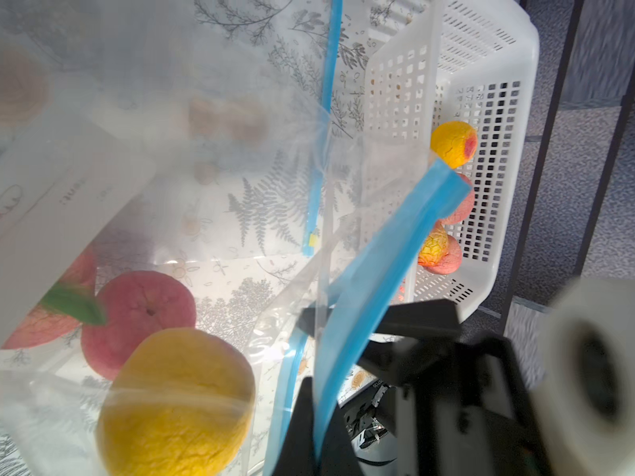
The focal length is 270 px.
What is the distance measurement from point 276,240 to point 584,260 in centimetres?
56.3

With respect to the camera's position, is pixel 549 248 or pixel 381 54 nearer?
pixel 381 54

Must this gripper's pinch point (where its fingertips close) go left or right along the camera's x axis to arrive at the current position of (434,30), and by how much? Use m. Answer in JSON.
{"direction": "right", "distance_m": 0.092}

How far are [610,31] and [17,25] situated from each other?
73.0 cm

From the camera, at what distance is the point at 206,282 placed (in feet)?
0.783

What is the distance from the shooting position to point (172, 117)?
0.635 feet

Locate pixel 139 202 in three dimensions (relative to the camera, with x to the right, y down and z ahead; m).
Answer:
(-0.130, -0.024, 0.193)

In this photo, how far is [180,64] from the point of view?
19.0cm

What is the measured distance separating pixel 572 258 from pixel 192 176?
0.644 m

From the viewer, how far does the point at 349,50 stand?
0.284 m

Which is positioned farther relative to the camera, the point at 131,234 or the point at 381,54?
the point at 381,54

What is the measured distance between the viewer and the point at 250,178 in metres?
0.244

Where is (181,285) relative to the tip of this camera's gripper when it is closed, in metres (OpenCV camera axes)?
(-0.109, -0.013, 0.121)

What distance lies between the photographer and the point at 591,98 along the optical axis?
0.460 m

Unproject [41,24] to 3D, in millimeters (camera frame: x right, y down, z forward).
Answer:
(-154, -111, 144)

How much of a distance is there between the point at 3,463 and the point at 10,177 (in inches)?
7.04

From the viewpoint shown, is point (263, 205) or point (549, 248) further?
point (549, 248)

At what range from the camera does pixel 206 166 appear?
0.217 meters

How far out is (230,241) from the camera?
24.5 cm

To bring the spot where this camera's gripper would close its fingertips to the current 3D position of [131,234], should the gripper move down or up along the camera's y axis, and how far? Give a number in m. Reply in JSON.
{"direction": "up", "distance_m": 0.052}

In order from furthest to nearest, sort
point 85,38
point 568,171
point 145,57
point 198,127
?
1. point 568,171
2. point 198,127
3. point 145,57
4. point 85,38

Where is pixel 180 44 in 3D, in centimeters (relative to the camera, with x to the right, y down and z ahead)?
(-9.8, -12.9, 18.8)

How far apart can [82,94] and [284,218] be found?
173 mm

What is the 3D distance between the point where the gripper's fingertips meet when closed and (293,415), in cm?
2.1

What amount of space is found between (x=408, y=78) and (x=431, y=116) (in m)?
0.046

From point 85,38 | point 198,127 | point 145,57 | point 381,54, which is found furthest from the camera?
point 381,54

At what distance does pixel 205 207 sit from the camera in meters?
0.224
